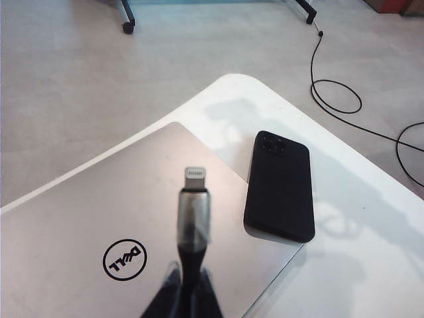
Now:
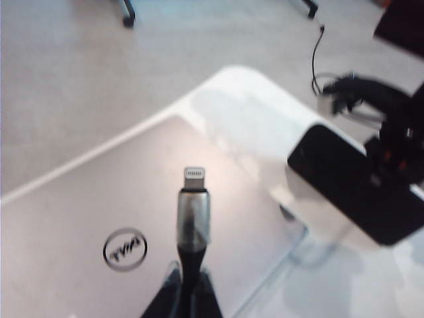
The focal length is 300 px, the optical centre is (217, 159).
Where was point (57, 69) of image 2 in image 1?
[58, 76]
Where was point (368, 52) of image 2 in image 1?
[366, 57]
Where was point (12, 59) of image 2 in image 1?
[12, 66]
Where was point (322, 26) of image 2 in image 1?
[320, 31]
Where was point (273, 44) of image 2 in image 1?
[272, 49]
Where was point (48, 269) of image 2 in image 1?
[46, 279]
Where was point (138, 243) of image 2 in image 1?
[137, 254]
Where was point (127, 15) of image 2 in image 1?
[127, 21]
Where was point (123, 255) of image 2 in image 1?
[123, 266]
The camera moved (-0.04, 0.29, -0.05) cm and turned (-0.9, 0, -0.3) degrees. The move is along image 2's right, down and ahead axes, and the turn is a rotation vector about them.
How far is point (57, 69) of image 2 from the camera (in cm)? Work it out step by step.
Match in image 1: (58, 76)
Lens distortion: small
Without the rotation = (58, 76) rotated by (0.9, 0, 0.3) degrees = (58, 70)
Disparity in x = 58 - 57 = 1 px, too small to triangulate
Depth by eye ≈ 139.8 cm
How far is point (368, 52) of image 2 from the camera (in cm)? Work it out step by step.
Match in image 1: (366, 57)
Lens distortion: small
Without the rotation = (366, 57) rotated by (0.9, 0, 0.3) degrees = (367, 53)
Disparity in x = 367 - 368 = -1 px, too small to triangulate
Depth by eye ≈ 198.0 cm
